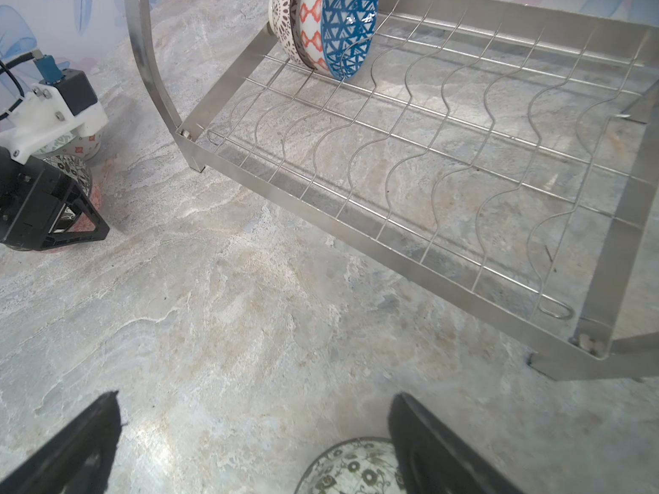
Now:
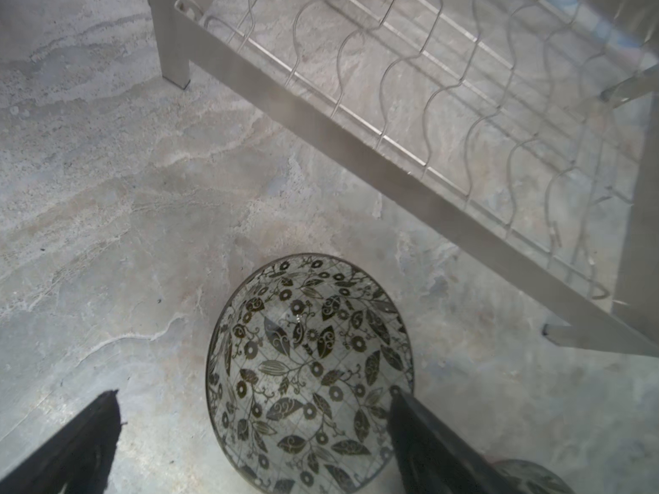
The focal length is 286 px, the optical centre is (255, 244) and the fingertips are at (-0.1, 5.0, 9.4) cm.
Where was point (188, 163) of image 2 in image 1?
[196, 215]
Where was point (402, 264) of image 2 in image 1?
[350, 283]
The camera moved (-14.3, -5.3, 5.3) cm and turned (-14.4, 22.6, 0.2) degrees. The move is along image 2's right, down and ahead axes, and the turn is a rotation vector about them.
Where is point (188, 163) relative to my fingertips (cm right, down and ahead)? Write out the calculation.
In image 1: (196, 215)
Lens distortion: small
With the camera's turn undone = (196, 215) rotated by (14.4, -22.6, -0.2) degrees = (50, 125)
Disparity in x = 50 − 188 = -138 px
Pixels from centre = 50 − 255 = -205 px
Depth = (focal length × move right − pixels from centre × move ahead) / disparity = (286 × (-14.3) − (-205) × 5.3) / (-138) = (-4089.8 − (-1086.5)) / (-138) = -3003.3 / (-138) = 21.8 cm
Right of the camera ≈ -5.1 cm
Down from the camera ≈ -5.7 cm
Offset = (right, down, depth) − fingertips = (-5.1, -5.7, 21.8) − (-0.1, 5.0, 9.4) = (-5.0, -10.7, 12.4) cm
Would closing now pinch that exact spot? no
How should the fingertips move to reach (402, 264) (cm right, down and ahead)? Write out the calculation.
In image 1: (350, 283)
Lens distortion: small
With the camera's turn undone = (350, 283) rotated by (14.4, -22.6, -0.2) degrees = (233, 210)
Disparity in x = 233 − 402 = -169 px
Pixels from centre = 233 − 255 = -22 px
Depth = (focal length × move right − pixels from centre × move ahead) / disparity = (286 × (-14.3) − (-22) × 5.3) / (-169) = (-4089.8 − (-116.6)) / (-169) = -3973.2 / (-169) = 23.5 cm
Right of the camera = (x − centre x) × depth / focal length = (402 − 255) × 23.5 / 286 = 12.1 cm
Down from the camera = (y − centre y) × depth / focal length = (264 − 244) × 23.5 / 286 = 1.6 cm
Offset = (right, down, depth) − fingertips = (12.1, 1.6, 23.5) − (-0.1, 5.0, 9.4) = (12.2, -3.4, 14.1) cm
Would closing now pinch that exact spot? no
